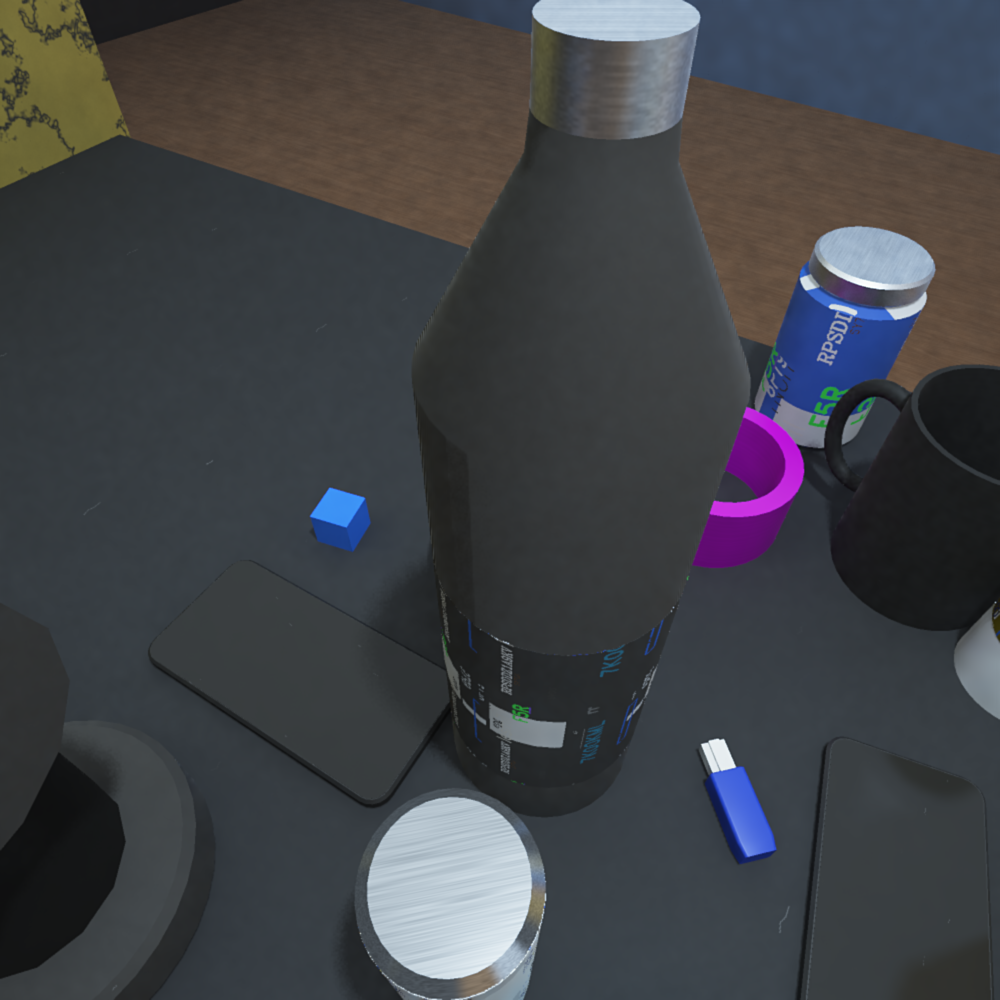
How far does the mug at column 924, row 500 lie from the point of view of this shot?
35.1 cm
Checking: how far is the cube at column 340, row 519 from my camera right now?
42.3 cm
Any idea how far the cube at column 340, row 519 is from the bottle at column 576, row 412?
29.1 cm
Work out how far the jar at column 843, row 328 is from the camera's viewpoint.
41.9 cm
which is deeper pixel column 669, row 120 or the bottle at column 576, row 412
the bottle at column 576, row 412
Could you figure out which of pixel column 569, row 22 and pixel column 240, row 358 is farther away?
pixel column 240, row 358
